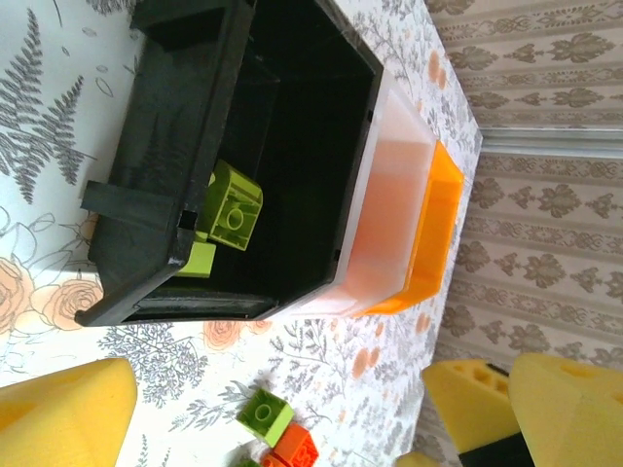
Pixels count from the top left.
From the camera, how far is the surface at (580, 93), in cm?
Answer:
59.8 cm
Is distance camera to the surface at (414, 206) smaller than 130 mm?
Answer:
No
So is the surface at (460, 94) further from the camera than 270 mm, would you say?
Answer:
Yes
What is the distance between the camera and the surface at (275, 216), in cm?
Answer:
25.5 cm
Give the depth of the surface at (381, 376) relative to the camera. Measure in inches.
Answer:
21.6 in
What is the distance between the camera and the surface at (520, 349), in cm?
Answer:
73.3 cm
